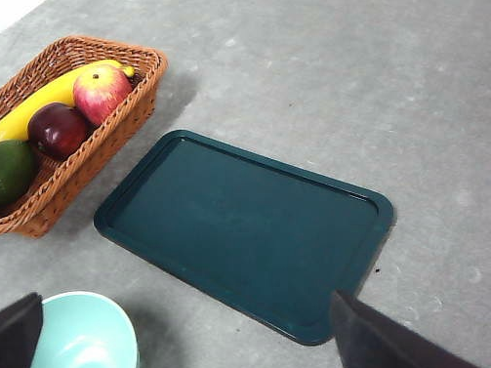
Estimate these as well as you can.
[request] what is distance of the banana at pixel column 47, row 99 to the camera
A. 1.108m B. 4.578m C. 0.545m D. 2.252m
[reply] C
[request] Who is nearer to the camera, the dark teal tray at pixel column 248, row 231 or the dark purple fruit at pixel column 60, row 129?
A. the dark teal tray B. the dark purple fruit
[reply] A
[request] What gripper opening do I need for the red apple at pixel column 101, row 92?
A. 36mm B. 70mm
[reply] B
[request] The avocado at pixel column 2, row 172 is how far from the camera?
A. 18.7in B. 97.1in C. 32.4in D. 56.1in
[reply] A
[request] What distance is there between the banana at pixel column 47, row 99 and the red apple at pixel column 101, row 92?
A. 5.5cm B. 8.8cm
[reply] B
